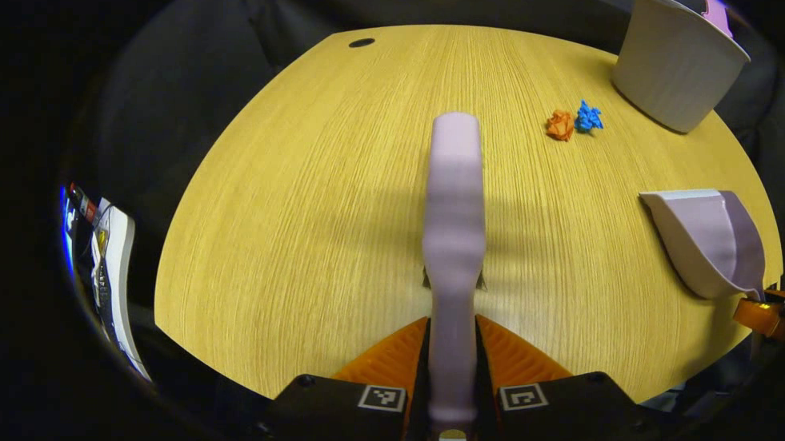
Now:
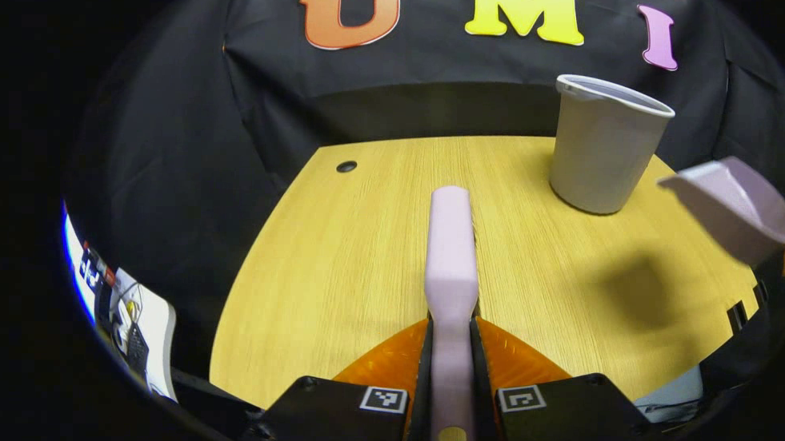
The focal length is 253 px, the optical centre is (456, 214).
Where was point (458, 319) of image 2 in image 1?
moved
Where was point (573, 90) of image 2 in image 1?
moved
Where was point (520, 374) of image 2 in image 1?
on the gripper
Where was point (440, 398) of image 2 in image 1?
on the gripper
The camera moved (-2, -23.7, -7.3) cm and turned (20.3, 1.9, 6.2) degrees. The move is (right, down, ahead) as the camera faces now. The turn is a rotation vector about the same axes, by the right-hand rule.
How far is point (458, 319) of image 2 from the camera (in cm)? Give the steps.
In image 1: it moved, so can't triangulate
Depth by eye ≈ 12.9 cm
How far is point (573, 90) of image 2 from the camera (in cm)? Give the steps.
In image 1: it moved, so can't triangulate
Depth by eye ≈ 29.3 cm
